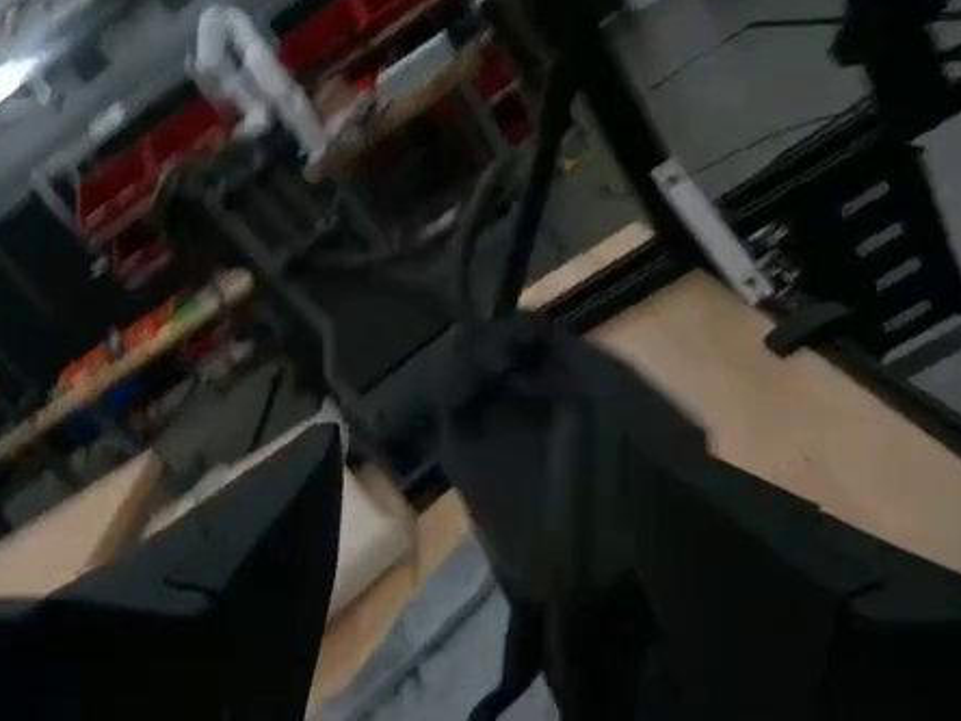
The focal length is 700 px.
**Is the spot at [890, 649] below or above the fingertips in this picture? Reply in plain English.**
In the picture, the spot at [890, 649] is below the fingertips.

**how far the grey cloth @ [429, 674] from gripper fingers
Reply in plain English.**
The grey cloth @ [429, 674] lies roughly 39 cm from the fingertips.

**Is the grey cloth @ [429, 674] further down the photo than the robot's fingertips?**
Yes.

